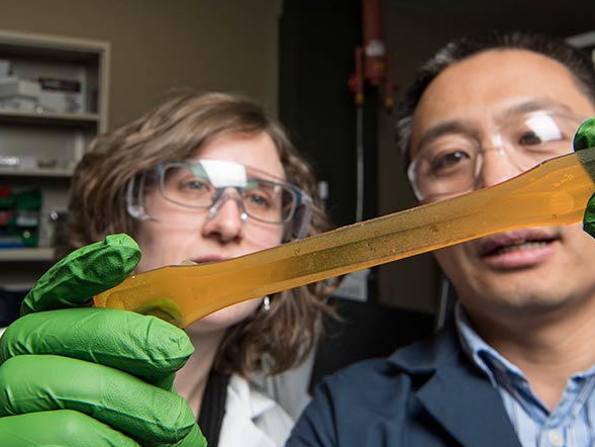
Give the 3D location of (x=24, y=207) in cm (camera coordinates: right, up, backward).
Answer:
(-163, 9, -368)

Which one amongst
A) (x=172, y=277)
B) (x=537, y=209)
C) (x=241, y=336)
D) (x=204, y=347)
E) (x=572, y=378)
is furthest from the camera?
(x=241, y=336)

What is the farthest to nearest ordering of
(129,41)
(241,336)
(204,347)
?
(129,41), (241,336), (204,347)

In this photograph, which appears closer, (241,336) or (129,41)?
(241,336)

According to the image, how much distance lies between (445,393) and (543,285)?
0.97 ft

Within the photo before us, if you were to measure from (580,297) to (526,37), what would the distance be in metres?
0.62

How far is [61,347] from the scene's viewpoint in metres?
0.73

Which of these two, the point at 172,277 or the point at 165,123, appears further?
the point at 165,123

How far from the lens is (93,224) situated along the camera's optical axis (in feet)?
4.71

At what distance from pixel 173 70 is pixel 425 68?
10.5ft

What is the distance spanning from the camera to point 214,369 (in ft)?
4.96

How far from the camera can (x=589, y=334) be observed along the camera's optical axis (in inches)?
46.1

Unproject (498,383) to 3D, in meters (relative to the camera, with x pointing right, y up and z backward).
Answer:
(0.42, -0.33, -1.22)

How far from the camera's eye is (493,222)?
59 cm

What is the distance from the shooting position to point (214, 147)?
133cm

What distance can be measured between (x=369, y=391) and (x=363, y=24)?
2582mm

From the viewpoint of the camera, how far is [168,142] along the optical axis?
52.4 inches

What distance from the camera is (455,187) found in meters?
1.23

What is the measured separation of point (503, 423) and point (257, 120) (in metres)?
0.84

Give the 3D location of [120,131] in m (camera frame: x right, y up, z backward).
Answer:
(-0.43, 0.22, -1.50)

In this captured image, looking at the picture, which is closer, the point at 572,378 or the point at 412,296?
the point at 572,378

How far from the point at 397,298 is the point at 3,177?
2805mm

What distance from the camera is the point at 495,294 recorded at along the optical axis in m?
1.11
